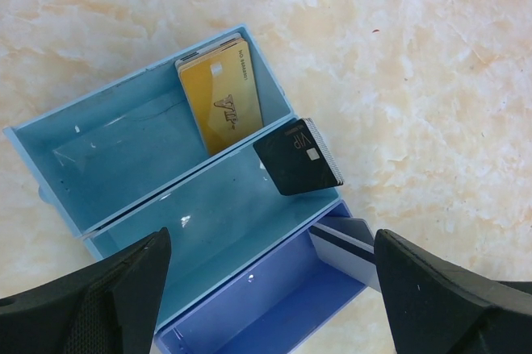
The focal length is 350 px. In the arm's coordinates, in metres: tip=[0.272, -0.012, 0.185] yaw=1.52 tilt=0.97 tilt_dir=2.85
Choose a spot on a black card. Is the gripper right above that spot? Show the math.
Black card: at (292, 152)
Spot straight below the gripper: (208, 226)
Offset right in the picture: about 0.056 m
Offset up in the picture: about 0.059 m
Picture right, in the arm's axes = (cos(yaw), sin(yaw)) = (cos(1.52), sin(1.52)) = (0.051, 0.999)
Picture up, in the arm's axes = (-sin(yaw), cos(yaw)) = (-0.999, 0.051)
Move = offset right * picture right + offset up * picture up = 0.056 * (0.051, 0.999) + 0.059 * (-0.999, 0.051) = (-0.056, 0.059) m
Target = tip + move = (0.272, -0.012) + (-0.056, 0.059) = (0.216, 0.047) m
Distance to move = sqrt((-0.056)^2 + 0.059^2) = 0.081 m
Lined up (within 0.02 m)? 0.081 >= 0.02, so no
